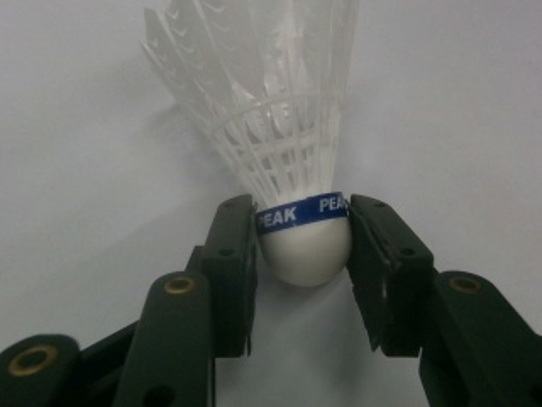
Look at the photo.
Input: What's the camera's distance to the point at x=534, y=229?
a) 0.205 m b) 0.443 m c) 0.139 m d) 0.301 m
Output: c)
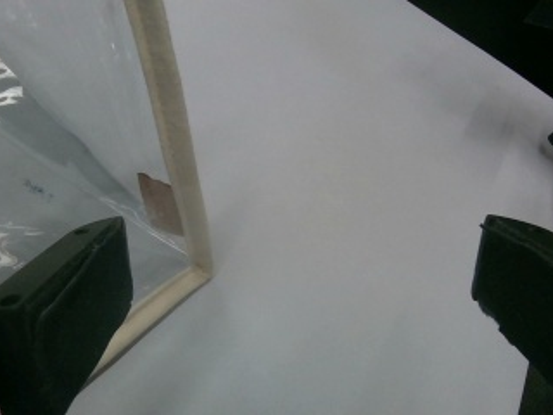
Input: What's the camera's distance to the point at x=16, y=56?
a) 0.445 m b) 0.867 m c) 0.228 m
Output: c)
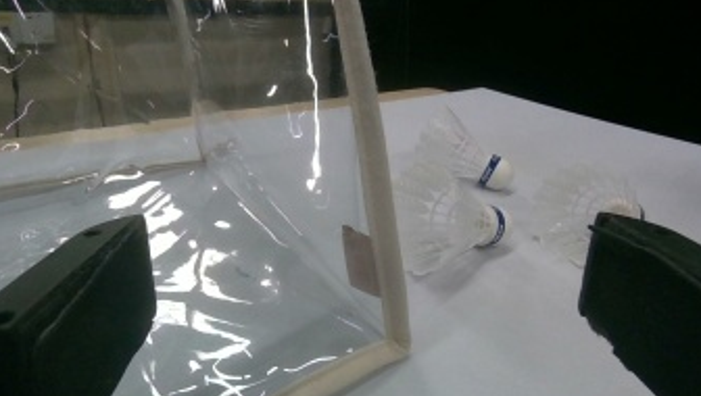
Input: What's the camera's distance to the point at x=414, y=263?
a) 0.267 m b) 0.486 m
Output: a)
